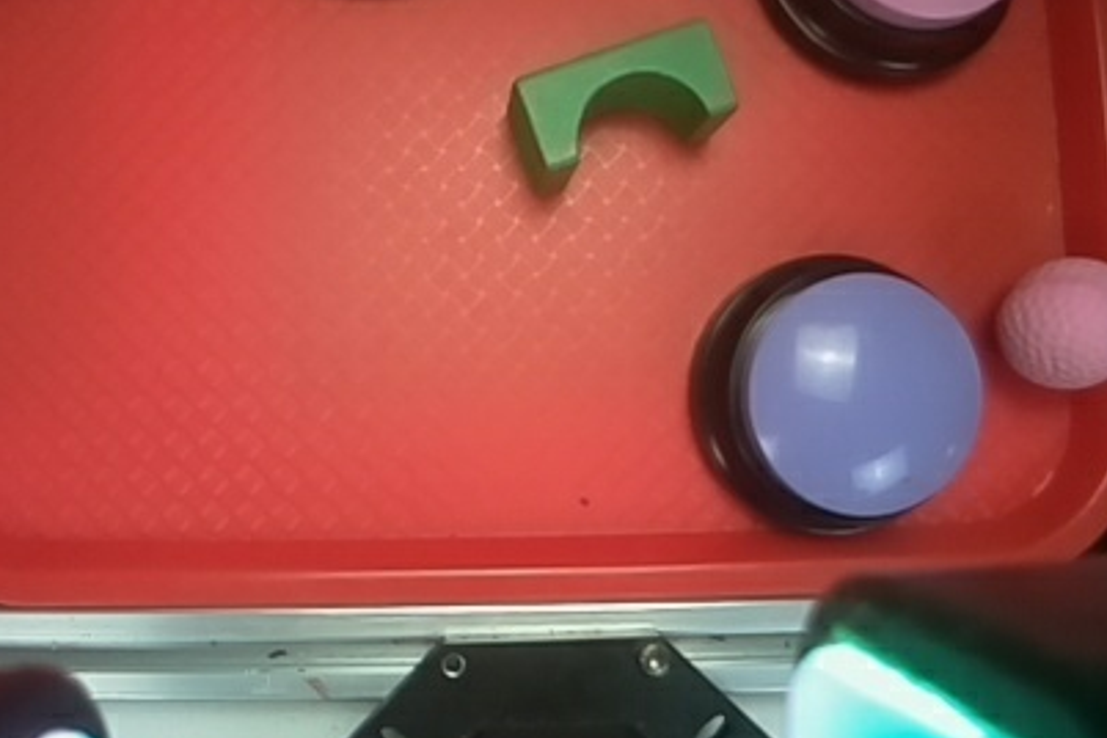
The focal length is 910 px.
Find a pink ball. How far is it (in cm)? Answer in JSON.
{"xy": [1072, 320], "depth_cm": 26.2}
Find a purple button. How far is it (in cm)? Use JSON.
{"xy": [852, 389], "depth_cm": 25.0}
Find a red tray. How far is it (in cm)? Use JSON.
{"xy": [183, 411], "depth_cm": 28.7}
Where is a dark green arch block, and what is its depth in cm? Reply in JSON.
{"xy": [620, 95], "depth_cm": 27.4}
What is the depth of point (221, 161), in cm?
29.1
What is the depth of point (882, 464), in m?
0.25
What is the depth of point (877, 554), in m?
0.28
